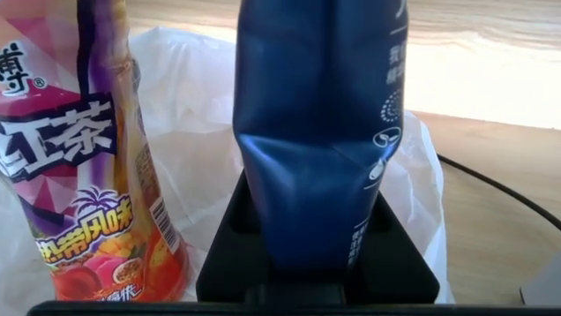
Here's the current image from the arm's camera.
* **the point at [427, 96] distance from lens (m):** 0.379
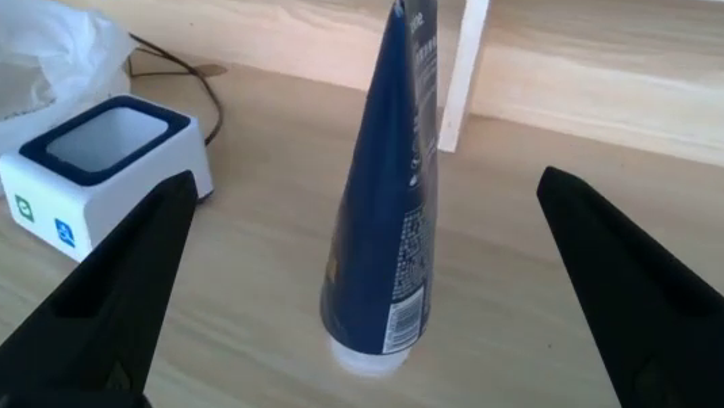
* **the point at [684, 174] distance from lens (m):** 0.437
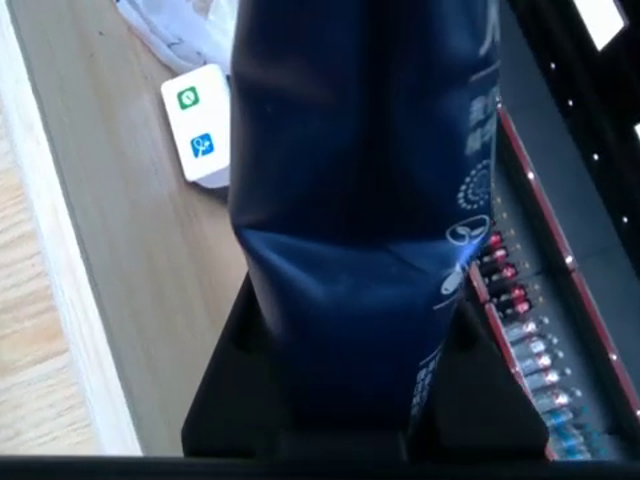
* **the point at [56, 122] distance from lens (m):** 0.241
